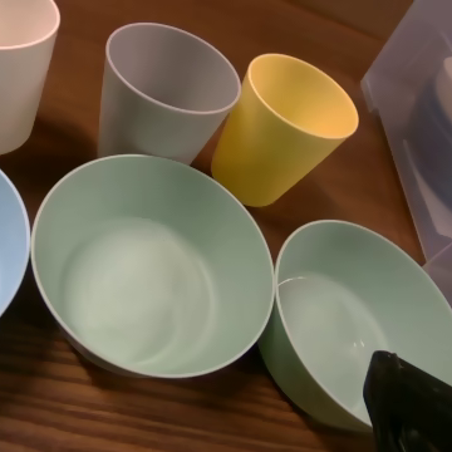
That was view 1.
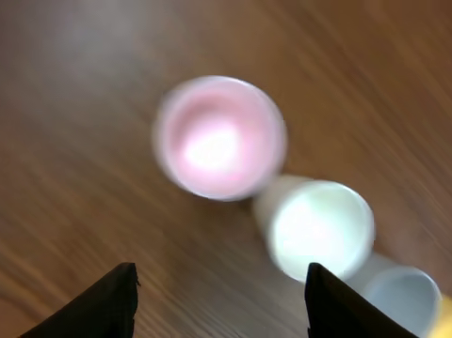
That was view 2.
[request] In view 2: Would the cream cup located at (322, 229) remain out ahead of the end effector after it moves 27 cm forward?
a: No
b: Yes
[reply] a
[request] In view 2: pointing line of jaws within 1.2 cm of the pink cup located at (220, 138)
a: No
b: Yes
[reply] a
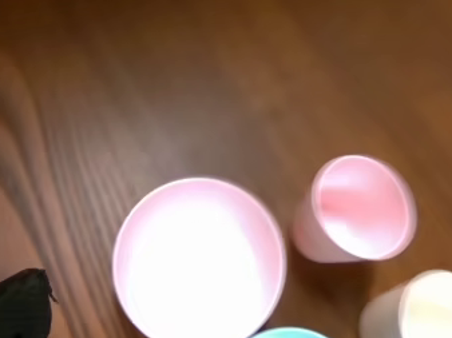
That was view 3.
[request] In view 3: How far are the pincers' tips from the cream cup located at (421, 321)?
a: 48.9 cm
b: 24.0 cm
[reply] b
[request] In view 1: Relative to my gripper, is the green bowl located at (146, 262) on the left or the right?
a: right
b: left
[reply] b
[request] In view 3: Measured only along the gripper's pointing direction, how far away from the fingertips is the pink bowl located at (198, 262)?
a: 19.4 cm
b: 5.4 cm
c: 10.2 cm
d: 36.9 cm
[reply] a
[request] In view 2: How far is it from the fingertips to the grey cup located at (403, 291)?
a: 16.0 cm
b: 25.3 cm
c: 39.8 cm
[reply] b
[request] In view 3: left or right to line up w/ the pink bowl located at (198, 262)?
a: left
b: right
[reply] a
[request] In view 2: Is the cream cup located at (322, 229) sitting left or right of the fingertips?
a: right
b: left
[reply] a
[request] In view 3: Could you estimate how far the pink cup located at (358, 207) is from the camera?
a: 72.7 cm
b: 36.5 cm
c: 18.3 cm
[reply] b
